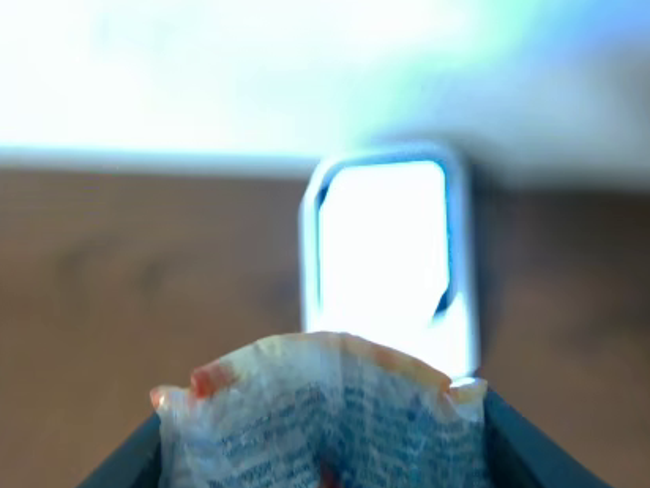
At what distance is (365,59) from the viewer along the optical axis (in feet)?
0.838

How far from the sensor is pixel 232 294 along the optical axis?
376mm

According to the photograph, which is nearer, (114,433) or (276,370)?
(276,370)

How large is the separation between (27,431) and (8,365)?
2.40 inches

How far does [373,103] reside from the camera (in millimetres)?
286

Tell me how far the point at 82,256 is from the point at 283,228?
0.594 feet

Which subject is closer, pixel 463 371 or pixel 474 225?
pixel 463 371

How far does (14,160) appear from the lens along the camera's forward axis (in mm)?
485

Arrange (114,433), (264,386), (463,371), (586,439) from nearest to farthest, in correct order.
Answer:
(264,386) < (463,371) < (586,439) < (114,433)

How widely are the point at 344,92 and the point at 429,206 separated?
0.079m

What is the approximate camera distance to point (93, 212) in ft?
1.465

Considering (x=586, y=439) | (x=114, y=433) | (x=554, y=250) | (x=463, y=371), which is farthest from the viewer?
(x=114, y=433)

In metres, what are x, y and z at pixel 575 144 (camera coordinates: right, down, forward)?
(0.140, -0.056, 0.287)

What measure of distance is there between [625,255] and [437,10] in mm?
196

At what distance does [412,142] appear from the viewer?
31.8 centimetres

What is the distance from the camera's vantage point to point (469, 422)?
0.263 feet

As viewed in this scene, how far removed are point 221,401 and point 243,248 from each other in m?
0.319

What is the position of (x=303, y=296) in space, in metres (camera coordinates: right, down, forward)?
(-0.015, 0.036, 0.360)

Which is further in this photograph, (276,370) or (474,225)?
(474,225)

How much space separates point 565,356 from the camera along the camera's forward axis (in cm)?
30.0

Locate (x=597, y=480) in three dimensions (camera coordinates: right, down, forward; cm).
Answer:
(3.5, 3.0, 6.5)

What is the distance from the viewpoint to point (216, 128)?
1.139 ft

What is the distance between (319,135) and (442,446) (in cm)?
27.0
